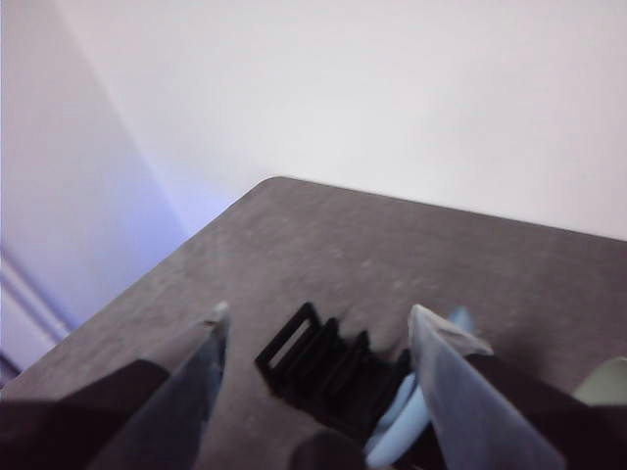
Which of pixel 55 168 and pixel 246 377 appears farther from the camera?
pixel 55 168

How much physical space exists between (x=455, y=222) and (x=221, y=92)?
2.059 ft

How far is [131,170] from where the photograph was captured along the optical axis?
1.447 m

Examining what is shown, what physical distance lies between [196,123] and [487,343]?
937 mm

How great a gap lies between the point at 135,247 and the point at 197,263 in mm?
729

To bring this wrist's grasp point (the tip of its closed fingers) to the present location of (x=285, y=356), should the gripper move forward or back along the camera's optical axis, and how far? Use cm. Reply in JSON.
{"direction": "forward", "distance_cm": 47.3}

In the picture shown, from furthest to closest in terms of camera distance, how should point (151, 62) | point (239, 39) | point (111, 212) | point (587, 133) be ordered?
point (111, 212), point (151, 62), point (239, 39), point (587, 133)

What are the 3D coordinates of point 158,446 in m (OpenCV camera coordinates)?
(-0.032, 0.042, 0.087)

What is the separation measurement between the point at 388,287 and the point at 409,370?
7.36 inches

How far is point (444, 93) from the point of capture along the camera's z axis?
2.367 feet

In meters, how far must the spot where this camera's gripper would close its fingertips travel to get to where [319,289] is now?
0.641

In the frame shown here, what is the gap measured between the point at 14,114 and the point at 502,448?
1446 mm

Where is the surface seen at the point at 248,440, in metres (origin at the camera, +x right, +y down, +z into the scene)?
(-0.096, 0.272, 0.585)

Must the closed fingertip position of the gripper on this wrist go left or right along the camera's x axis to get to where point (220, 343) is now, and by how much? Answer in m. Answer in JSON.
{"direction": "left", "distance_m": 0.028}

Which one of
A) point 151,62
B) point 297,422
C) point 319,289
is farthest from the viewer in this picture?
point 151,62

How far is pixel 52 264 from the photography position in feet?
4.487

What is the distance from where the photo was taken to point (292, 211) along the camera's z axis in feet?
3.241

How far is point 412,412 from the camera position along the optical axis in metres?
0.387

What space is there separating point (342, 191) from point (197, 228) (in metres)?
0.816

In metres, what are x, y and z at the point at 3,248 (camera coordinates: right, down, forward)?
(-0.906, 0.041, 1.263)

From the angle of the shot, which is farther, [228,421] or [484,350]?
[228,421]

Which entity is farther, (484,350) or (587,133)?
(587,133)

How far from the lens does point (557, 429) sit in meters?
0.068

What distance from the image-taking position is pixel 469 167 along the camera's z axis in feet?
2.561

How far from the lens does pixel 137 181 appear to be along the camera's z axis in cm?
147.0

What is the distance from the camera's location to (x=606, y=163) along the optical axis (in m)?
0.634

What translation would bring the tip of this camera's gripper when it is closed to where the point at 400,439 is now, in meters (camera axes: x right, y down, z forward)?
(0.070, 0.158, 0.262)
